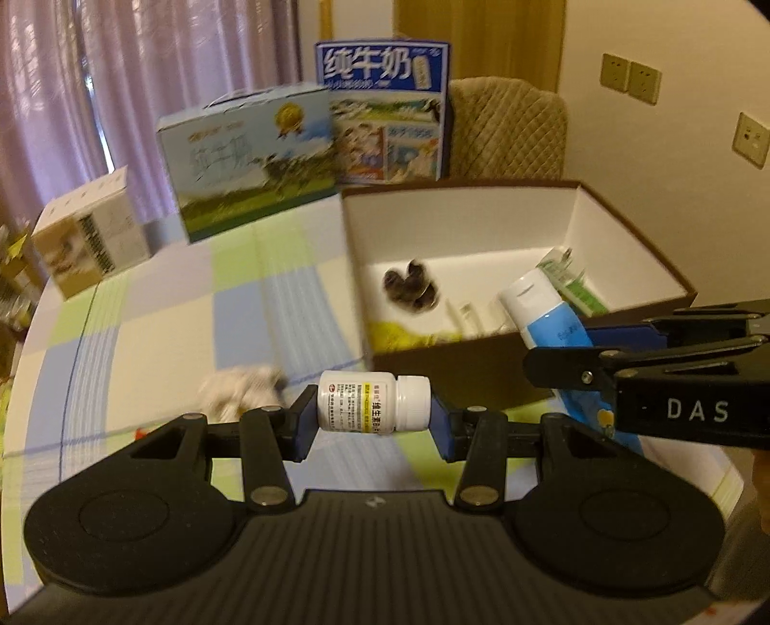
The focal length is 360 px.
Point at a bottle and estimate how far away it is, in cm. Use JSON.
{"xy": [373, 402], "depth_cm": 13.9}
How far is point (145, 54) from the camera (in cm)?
88.4
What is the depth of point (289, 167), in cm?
54.9
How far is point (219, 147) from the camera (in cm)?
46.3
